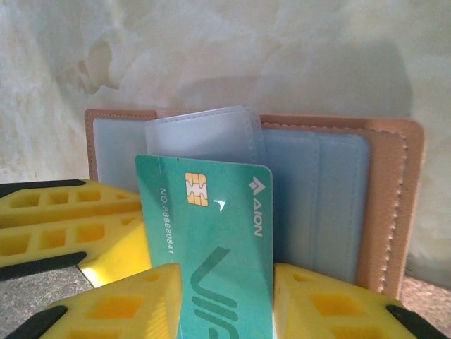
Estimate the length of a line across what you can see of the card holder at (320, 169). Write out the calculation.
True span ≈ 4.1 cm
Opposite edges: (306, 268), (317, 132)
Span in pixels = √((317 − 306)² + (268 − 132)²) = 136 px
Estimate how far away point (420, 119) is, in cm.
6.6
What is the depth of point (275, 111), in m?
0.090
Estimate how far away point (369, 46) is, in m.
0.070
